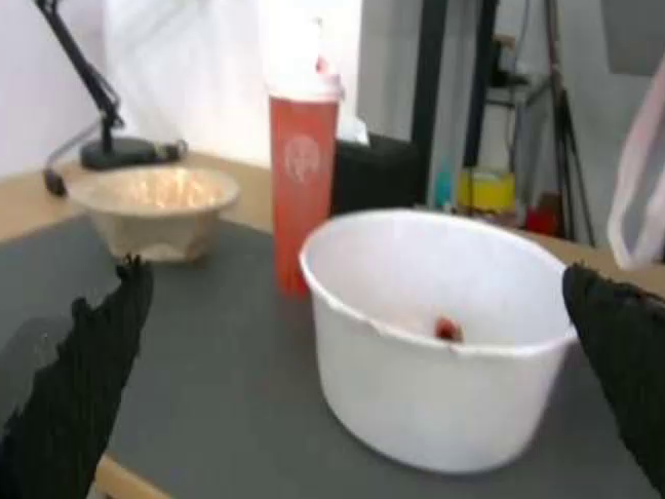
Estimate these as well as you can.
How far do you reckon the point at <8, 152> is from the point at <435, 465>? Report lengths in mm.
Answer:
1248 mm.
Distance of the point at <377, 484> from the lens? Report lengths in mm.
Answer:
358 mm.
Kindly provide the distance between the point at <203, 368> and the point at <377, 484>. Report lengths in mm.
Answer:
184 mm.
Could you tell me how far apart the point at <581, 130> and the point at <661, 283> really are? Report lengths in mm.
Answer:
2335 mm.
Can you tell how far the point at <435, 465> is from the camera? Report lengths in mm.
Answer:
364 mm.
